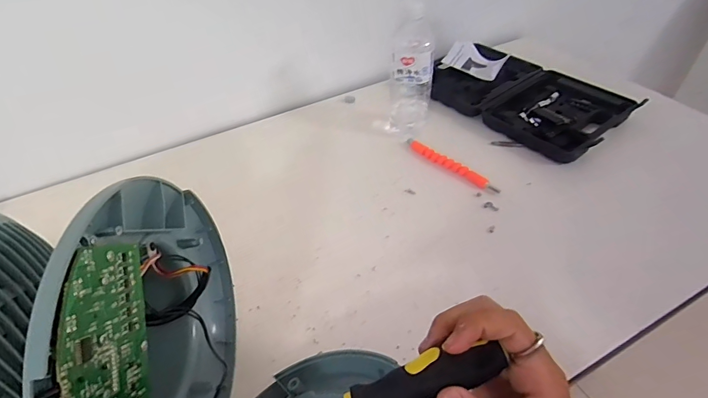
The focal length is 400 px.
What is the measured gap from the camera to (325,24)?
92.6 centimetres

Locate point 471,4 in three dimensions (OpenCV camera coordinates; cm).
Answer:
(29.3, -48.5, 101.2)

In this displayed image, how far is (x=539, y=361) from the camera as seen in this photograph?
0.824ft

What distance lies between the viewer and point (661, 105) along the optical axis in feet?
2.32

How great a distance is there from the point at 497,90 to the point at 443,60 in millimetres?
126

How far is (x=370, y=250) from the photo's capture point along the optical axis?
52.6cm

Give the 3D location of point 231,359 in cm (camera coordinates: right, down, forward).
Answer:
(-12.8, 16.8, 42.2)

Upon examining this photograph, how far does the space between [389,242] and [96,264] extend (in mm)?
360

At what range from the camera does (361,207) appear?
57.4cm

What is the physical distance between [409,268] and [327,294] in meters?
0.11

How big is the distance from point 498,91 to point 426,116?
15.0 cm

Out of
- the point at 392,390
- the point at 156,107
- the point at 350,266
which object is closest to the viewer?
the point at 392,390

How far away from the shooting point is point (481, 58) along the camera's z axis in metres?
0.78

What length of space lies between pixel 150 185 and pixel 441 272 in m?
0.34

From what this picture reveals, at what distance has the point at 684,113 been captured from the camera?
69.1cm

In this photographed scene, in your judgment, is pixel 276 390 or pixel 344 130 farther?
pixel 344 130

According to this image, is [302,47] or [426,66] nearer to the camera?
[426,66]

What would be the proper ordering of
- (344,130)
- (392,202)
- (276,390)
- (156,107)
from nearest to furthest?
(276,390), (392,202), (344,130), (156,107)

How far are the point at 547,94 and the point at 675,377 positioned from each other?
1120mm

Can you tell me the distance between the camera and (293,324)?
45.3 centimetres

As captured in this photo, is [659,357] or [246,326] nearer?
[246,326]

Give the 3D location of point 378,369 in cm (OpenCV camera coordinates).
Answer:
(2.1, 15.1, 36.0)

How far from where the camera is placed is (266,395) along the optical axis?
0.39 m
